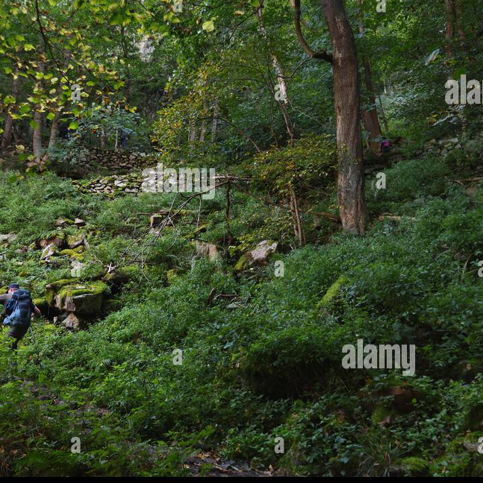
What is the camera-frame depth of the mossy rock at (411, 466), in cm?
386.7
